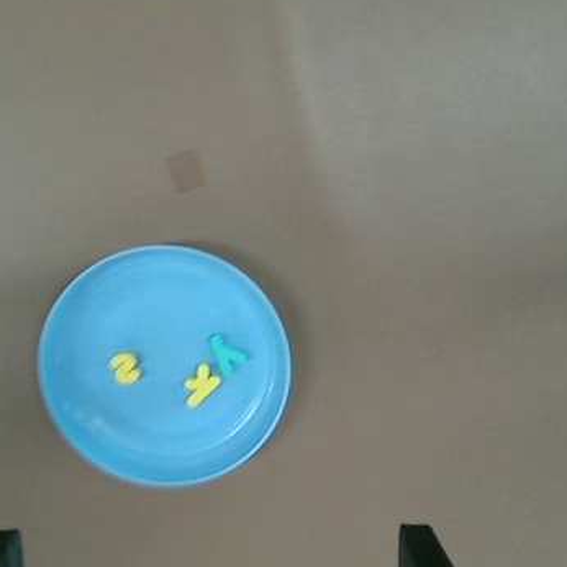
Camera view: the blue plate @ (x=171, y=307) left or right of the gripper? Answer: Left
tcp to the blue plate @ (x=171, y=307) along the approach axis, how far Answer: 34.9 centimetres
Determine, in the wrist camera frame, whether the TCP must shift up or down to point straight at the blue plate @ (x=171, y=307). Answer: Up
